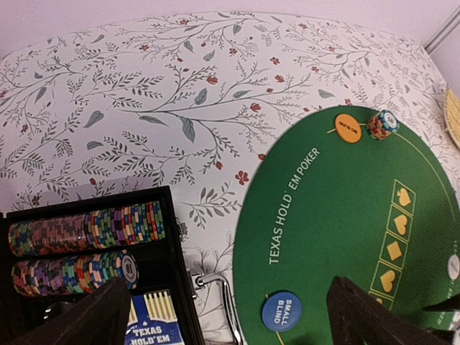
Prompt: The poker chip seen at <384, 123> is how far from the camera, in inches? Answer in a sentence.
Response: The camera sees the poker chip seen at <384, 123> at a depth of 12.4 inches.

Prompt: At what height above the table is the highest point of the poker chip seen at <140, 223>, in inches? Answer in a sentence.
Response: Measured up from the table, the highest point of the poker chip seen at <140, 223> is at 1.8 inches.

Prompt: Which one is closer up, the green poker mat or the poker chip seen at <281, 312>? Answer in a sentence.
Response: Of the green poker mat and the poker chip seen at <281, 312>, the one in front from the camera's view is the poker chip.

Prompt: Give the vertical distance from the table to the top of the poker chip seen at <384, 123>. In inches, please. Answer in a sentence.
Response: Measured up from the table, the highest point of the poker chip seen at <384, 123> is at 1.7 inches.

